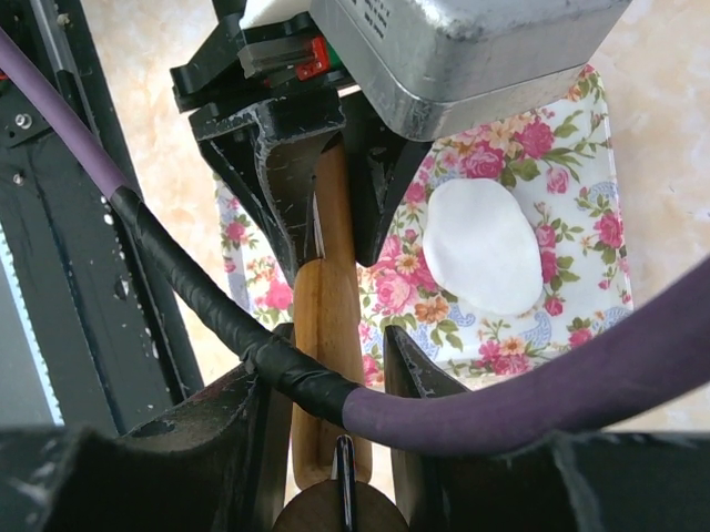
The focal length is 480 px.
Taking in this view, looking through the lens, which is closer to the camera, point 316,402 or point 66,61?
point 316,402

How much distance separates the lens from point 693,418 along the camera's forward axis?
1.094 ft

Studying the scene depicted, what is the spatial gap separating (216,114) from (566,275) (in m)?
0.276

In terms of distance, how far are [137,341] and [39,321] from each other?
105 mm

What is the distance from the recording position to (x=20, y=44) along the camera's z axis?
43.3 cm

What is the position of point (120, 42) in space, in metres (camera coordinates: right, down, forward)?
(-0.209, -0.199, 0.424)

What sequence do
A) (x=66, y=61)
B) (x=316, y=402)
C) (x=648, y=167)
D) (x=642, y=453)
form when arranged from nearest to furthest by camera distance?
(x=642, y=453) < (x=316, y=402) < (x=648, y=167) < (x=66, y=61)

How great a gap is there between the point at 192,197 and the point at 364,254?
24.5 cm

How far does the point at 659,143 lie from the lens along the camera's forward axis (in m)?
0.333

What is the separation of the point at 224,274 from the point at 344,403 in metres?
0.339

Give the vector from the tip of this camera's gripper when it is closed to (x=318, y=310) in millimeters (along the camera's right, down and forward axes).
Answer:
(-9, -6, 22)

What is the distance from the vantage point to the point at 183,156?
41.4cm

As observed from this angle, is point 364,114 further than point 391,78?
Yes

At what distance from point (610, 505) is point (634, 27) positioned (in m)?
0.396

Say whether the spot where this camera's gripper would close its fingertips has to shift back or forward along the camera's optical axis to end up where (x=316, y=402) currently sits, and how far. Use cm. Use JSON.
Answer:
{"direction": "back", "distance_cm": 5.7}

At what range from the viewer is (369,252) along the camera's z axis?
219 millimetres

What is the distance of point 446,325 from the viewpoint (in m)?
0.366

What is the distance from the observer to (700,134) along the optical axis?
32.7cm

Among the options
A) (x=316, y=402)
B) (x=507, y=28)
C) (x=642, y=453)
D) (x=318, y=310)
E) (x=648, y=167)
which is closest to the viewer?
(x=642, y=453)

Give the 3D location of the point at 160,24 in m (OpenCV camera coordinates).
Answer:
(-0.169, -0.210, 0.415)

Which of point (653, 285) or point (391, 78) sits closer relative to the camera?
point (391, 78)

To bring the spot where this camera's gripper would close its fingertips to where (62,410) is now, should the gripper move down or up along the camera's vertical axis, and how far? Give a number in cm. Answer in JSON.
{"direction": "down", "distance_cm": 11.4}

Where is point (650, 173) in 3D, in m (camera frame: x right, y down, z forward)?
(0.208, -0.065, 0.334)

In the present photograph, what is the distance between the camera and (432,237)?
1.161 ft

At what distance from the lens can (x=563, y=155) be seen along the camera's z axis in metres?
0.344

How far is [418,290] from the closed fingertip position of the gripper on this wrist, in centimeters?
22.6
